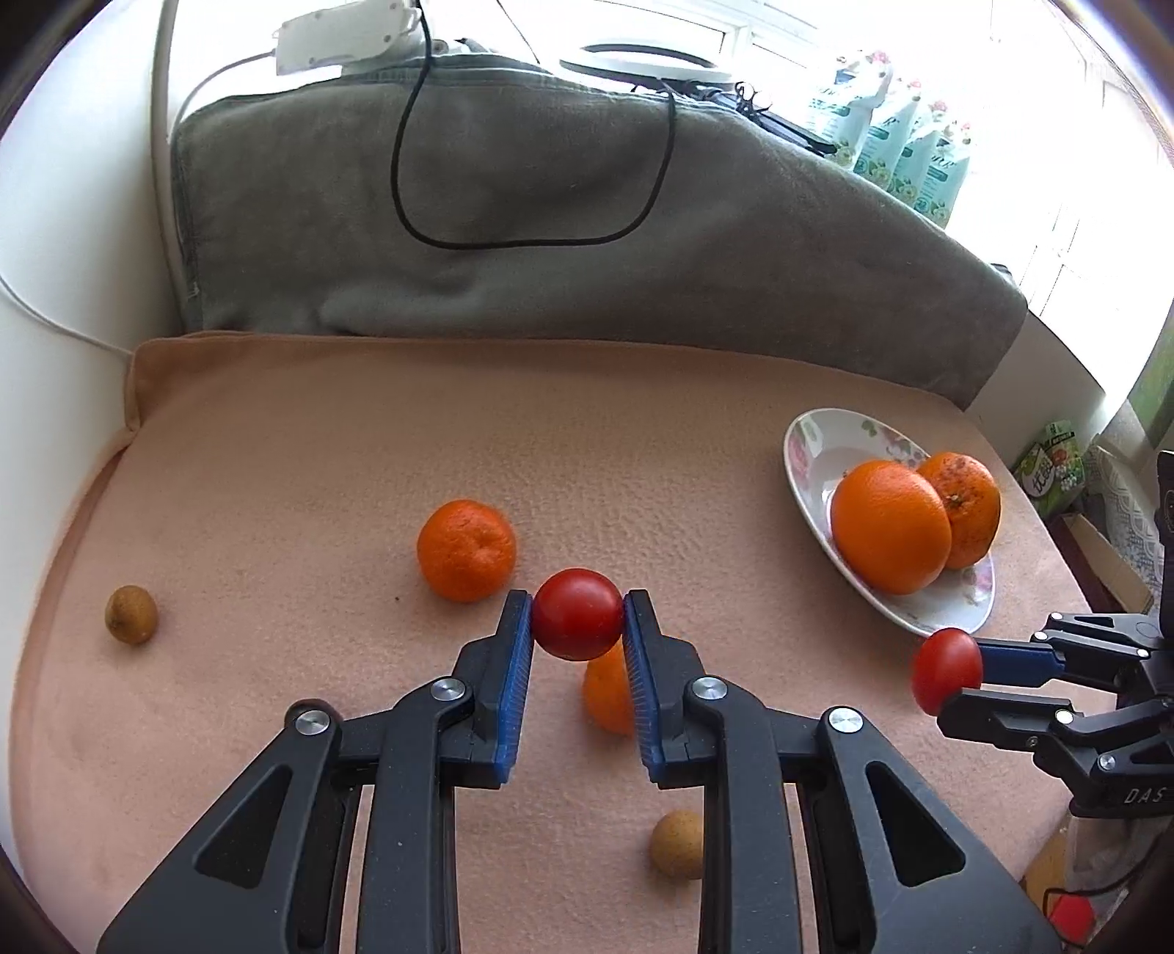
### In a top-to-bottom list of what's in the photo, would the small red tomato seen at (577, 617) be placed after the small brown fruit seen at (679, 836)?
no

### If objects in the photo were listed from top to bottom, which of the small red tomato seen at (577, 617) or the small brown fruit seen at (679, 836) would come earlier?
the small red tomato

